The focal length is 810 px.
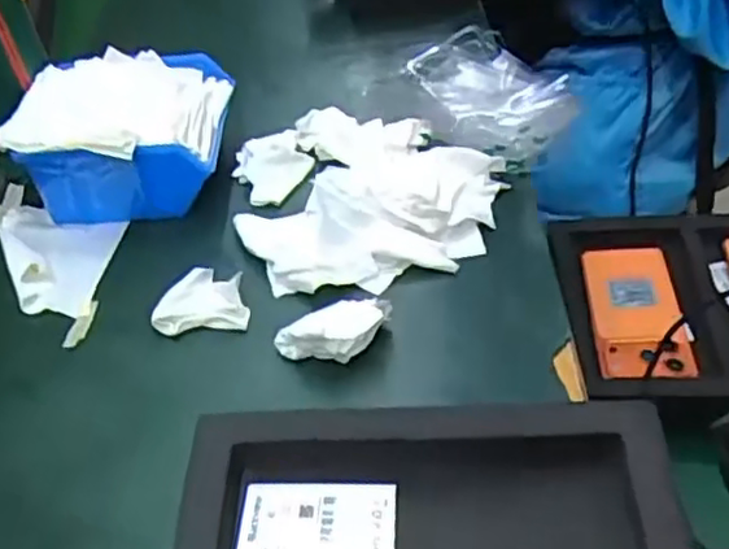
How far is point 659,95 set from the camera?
91.4 centimetres

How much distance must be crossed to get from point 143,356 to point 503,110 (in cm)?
32.2

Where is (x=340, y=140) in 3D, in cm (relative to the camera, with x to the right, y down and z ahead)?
(-1.8, -9.9, 59.8)

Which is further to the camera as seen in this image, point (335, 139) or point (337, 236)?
point (335, 139)

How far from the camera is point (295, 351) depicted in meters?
0.455

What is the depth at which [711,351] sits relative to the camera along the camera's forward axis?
66.8 cm

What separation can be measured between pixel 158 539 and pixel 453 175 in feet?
1.022

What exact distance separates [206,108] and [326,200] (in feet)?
0.387

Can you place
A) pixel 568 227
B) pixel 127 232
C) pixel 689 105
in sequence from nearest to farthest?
pixel 127 232, pixel 568 227, pixel 689 105

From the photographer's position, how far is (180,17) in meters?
0.767

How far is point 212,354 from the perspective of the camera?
18.31 inches

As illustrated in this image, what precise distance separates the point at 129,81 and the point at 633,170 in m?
0.606

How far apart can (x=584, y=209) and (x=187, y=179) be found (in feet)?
1.863

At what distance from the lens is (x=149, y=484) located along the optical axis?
1.331ft

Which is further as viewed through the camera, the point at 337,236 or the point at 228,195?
the point at 228,195

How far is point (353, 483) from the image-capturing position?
1.262ft

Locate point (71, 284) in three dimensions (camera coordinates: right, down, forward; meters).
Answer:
(-0.190, 0.007, 0.519)

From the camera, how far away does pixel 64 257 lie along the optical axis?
1.768 ft

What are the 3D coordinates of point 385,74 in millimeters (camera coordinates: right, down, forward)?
(18, -167, 676)

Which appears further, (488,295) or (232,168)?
(232,168)

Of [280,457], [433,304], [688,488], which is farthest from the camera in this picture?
[688,488]

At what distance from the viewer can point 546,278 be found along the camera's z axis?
1.687 feet

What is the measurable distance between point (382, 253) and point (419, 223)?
3.3 cm
